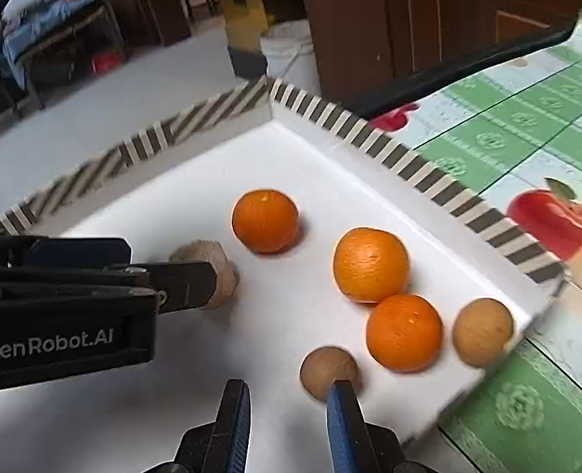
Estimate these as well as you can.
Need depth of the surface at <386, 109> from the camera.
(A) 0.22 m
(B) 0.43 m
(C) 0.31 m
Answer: C
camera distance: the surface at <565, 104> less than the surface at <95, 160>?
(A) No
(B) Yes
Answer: A
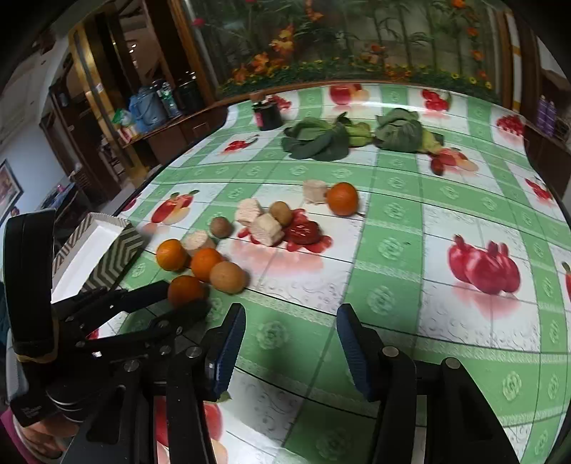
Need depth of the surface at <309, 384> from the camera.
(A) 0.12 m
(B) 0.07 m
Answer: A
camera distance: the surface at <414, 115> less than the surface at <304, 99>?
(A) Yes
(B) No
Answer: A
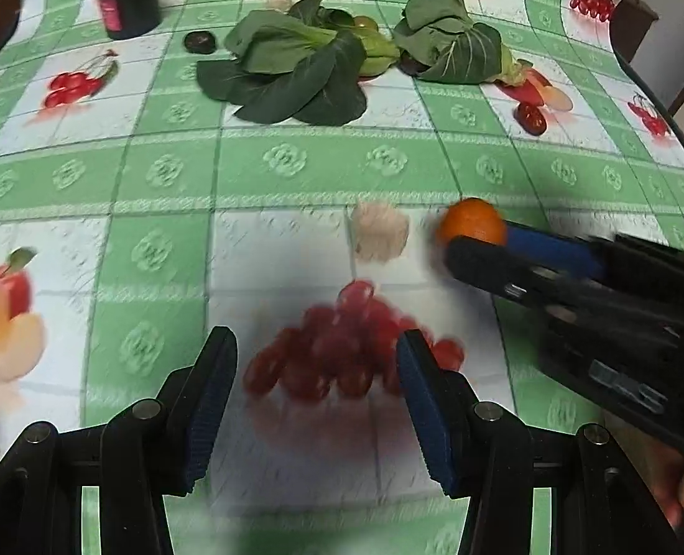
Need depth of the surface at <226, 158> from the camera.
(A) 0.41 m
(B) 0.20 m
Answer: B
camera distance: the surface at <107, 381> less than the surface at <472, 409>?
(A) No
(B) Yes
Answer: A
